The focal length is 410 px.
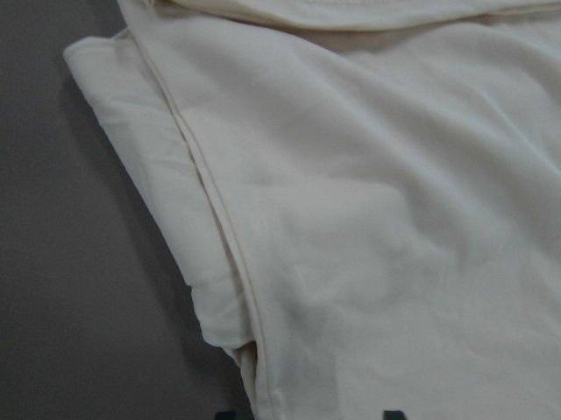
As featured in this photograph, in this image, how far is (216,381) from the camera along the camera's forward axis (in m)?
0.17

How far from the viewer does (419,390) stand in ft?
0.59

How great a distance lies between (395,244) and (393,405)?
7.0cm

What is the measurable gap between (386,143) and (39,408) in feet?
0.59

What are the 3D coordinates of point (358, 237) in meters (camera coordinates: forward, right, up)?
(0.177, 0.034, -0.011)

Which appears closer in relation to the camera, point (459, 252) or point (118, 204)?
point (118, 204)

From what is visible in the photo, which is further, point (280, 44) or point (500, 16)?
point (500, 16)

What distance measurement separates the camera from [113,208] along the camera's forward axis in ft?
0.56

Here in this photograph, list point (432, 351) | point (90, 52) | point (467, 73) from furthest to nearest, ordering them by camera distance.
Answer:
point (467, 73) → point (432, 351) → point (90, 52)

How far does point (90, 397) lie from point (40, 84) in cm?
13.1

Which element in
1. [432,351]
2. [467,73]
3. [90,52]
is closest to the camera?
[90,52]

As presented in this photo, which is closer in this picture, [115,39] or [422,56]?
[115,39]

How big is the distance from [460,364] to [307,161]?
11.7 centimetres

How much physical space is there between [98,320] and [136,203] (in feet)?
0.16

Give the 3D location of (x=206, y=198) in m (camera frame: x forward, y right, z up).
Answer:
(0.160, -0.029, 0.006)

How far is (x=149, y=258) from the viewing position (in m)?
0.17

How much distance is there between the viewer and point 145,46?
6.65 inches

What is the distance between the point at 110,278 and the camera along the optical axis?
6.54 inches

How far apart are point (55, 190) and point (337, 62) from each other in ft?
0.45

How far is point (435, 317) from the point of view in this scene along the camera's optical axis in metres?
0.19

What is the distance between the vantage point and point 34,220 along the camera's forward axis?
0.16 meters

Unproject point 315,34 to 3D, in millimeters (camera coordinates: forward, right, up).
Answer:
(195, 16, 85)

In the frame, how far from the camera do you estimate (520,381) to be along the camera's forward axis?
0.19 metres
